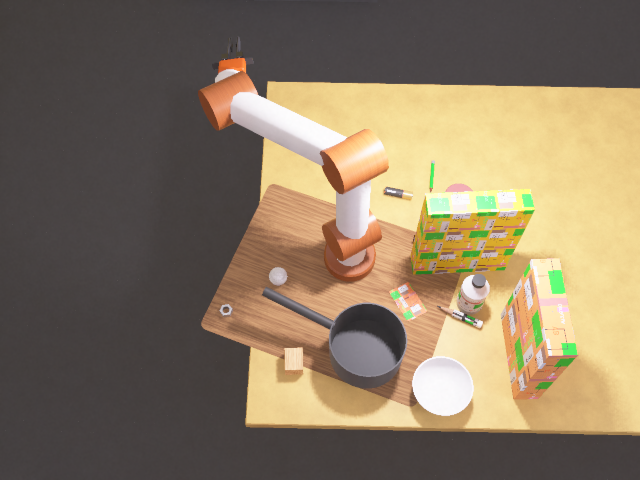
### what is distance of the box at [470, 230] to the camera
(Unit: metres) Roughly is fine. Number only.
1.7

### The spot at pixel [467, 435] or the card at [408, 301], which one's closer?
card at [408, 301]

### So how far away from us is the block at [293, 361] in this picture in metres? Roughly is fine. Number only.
1.7

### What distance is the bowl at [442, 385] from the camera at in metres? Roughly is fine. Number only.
1.7

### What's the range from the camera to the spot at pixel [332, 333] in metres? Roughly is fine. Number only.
1.7

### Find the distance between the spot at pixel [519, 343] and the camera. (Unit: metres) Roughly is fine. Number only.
1.7

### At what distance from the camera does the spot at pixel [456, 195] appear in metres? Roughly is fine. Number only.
1.6

